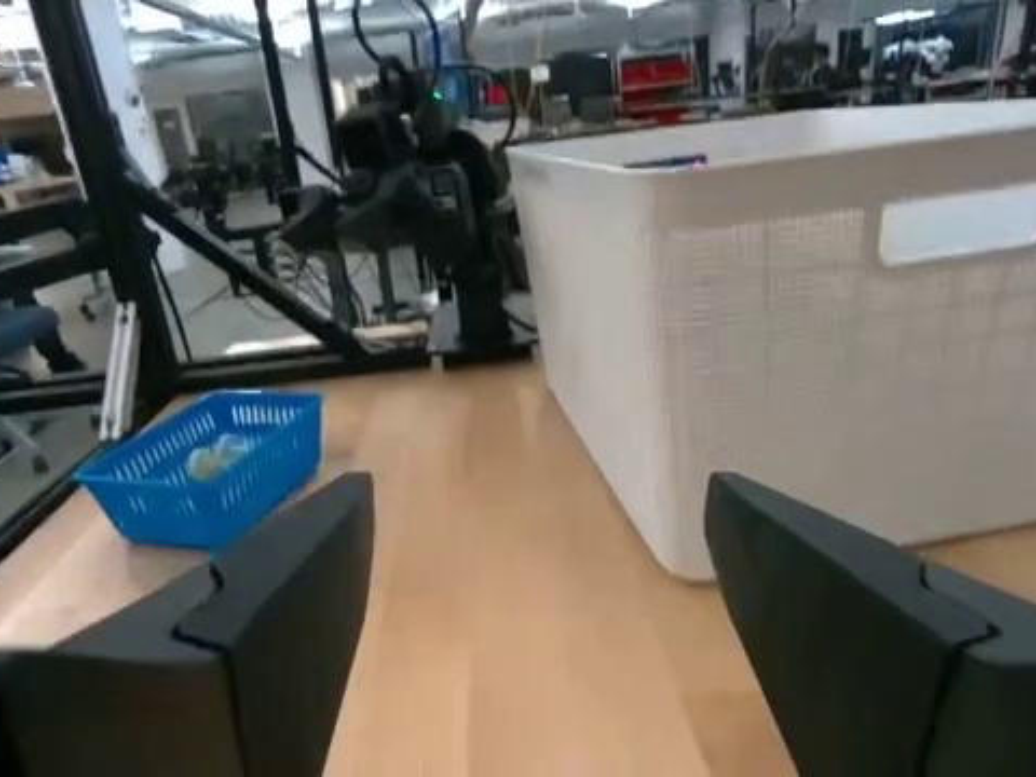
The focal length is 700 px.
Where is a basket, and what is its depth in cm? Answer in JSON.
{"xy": [175, 510], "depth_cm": 45.4}
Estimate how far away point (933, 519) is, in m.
0.384
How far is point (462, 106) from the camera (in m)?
0.660
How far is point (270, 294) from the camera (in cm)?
74.4
